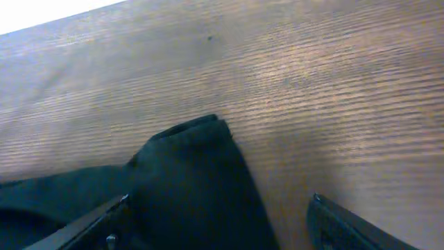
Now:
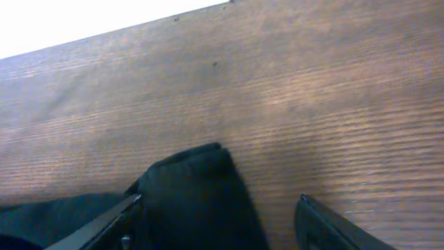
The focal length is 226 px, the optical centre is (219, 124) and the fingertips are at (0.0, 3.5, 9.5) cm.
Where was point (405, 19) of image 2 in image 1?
out of view
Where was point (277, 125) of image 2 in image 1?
[272, 96]
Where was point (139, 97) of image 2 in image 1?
[135, 73]
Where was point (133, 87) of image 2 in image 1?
[128, 63]
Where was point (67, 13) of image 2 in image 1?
out of view
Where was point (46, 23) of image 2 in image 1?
out of view
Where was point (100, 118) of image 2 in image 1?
[97, 95]
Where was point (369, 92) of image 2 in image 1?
[361, 62]
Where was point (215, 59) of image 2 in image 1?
[210, 33]
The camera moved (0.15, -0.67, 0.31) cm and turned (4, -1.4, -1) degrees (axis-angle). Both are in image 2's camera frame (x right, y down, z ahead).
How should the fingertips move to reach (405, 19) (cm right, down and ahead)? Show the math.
Match in image 1: out of view, so can't triangulate
Estimated depth ≈ 12.8 cm
Right of the camera = (x - centre x) * depth / focal length = (405 - 219) * 12.8 / 226 = 10.5 cm
Down from the camera = (y - centre y) * depth / focal length = (19 - 124) * 12.8 / 226 = -5.9 cm
Offset = (right, down, depth) - fingertips = (10.5, -5.9, 12.8) - (0.0, 3.5, 9.5) = (10.5, -9.4, 3.3) cm
Would closing now pinch that exact spot? no
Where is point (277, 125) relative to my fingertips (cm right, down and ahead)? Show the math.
Match in image 1: (272, 96)
Lens distortion: small
Without the rotation = (272, 96) rotated by (-4, 1.4, 1) degrees = (278, 113)
Disparity in y = 113 - 125 = -12 px
Pixels from centre = 113 - 124 = -11 px
Depth = (focal length * move down - pixels from centre * move ahead) / disparity = (226 * (-0.67) - (-11) * 0.31) / (-12) = (-151.42 - (-3.41)) / (-12) = -148.01 / (-12) = 12.3 cm
Right of the camera = (x - centre x) * depth / focal length = (277 - 219) * 12.3 / 226 = 3.2 cm
Down from the camera = (y - centre y) * depth / focal length = (125 - 124) * 12.3 / 226 = 0.1 cm
Offset = (right, down, depth) - fingertips = (3.2, 0.1, 12.3) - (0.0, 3.5, 9.5) = (3.2, -3.4, 2.8) cm
Would closing now pinch that exact spot? no
